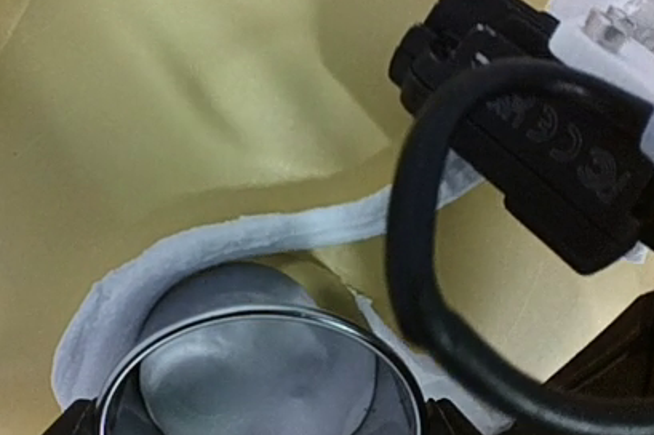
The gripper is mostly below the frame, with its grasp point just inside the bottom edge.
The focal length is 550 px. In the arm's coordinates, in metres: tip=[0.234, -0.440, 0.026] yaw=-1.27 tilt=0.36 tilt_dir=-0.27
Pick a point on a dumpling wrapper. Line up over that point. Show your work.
Dumpling wrapper: at (248, 392)
Spot straight below the gripper: (257, 386)
Offset right in the picture ≈ -0.002 m
Offset up in the picture ≈ -0.002 m
Picture right, in the arm's axes = (cos(yaw), sin(yaw)) = (cos(-1.27), sin(-1.27)) = (0.296, -0.955)
Picture up, in the arm's axes = (-sin(yaw), cos(yaw)) = (0.955, 0.296)
Move = offset right · picture right + offset up · picture up = -0.002 · (0.296, -0.955) + (-0.002) · (0.955, 0.296) = (-0.003, 0.001) m
Goal = tip + move = (0.234, -0.440) + (-0.003, 0.001) = (0.231, -0.439) m
Length of the move = √((-0.003)² + 0.001²) = 0.003 m
Lined up to begin with (within 0.02 m)? 0.003 < 0.02, so yes
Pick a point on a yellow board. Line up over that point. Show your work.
Yellow board: at (171, 15)
Spot straight below the gripper: (257, 386)
Offset right in the picture ≈ -0.014 m
Offset up in the picture ≈ 0.077 m
Picture right, in the arm's axes = (cos(yaw), sin(yaw)) = (cos(-1.27), sin(-1.27)) = (0.296, -0.955)
Picture up, in the arm's axes = (-sin(yaw), cos(yaw)) = (0.955, 0.296)
Move = offset right · picture right + offset up · picture up = -0.014 · (0.296, -0.955) + 0.077 · (0.955, 0.296) = (0.069, 0.036) m
Goal = tip + move = (0.234, -0.440) + (0.069, 0.036) = (0.303, -0.404) m
Length of the move = √(0.069² + 0.036²) = 0.078 m
Lined up to begin with (within 0.02 m)? 0.078 ≥ 0.02, so no
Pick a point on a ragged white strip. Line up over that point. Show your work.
Ragged white strip: at (248, 231)
Spot straight below the gripper: (257, 386)
Offset right in the picture ≈ 0.001 m
Offset up in the picture ≈ 0.031 m
Picture right, in the arm's axes = (cos(yaw), sin(yaw)) = (cos(-1.27), sin(-1.27)) = (0.296, -0.955)
Picture up, in the arm's axes = (-sin(yaw), cos(yaw)) = (0.955, 0.296)
Move = offset right · picture right + offset up · picture up = 0.001 · (0.296, -0.955) + 0.031 · (0.955, 0.296) = (0.030, 0.008) m
Goal = tip + move = (0.234, -0.440) + (0.030, 0.008) = (0.264, -0.432) m
Length of the move = √(0.030² + 0.008²) = 0.031 m
Lined up to begin with (within 0.02 m)? 0.031 ≥ 0.02, so no
